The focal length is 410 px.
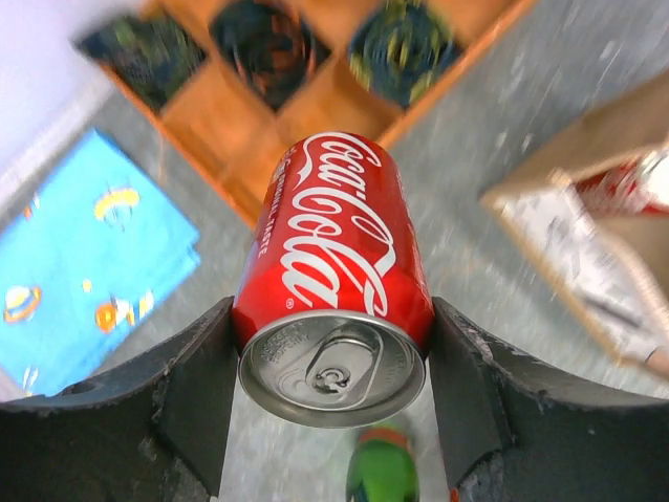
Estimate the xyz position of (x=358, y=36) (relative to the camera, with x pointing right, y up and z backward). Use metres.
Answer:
(0.021, 0.188, -0.355)

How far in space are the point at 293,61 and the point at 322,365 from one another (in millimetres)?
327

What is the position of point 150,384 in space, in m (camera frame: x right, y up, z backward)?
(-0.034, -0.025, -0.076)

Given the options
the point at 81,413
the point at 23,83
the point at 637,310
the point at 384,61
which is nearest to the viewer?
the point at 81,413

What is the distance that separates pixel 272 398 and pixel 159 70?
36.3 centimetres

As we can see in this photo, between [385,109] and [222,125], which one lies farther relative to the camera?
[222,125]

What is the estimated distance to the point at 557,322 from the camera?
407 millimetres

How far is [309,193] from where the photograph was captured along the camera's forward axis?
0.460ft

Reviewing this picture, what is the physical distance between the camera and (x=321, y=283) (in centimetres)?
10.9

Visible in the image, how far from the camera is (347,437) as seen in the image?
0.445m

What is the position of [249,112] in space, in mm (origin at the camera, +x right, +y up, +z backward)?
(-90, 145, -430)

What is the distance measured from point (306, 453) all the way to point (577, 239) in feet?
1.159

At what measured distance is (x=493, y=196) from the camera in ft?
1.279

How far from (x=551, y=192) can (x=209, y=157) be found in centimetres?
32.8

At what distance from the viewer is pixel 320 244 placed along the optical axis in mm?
118

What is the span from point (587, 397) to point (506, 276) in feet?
1.232

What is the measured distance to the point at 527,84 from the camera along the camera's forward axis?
1.294ft

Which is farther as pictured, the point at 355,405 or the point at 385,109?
the point at 385,109

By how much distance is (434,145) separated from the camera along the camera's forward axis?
41.1cm

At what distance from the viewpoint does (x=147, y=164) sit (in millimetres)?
455

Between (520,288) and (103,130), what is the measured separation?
483 millimetres

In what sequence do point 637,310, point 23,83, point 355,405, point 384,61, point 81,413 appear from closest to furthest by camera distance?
point 81,413
point 355,405
point 637,310
point 384,61
point 23,83
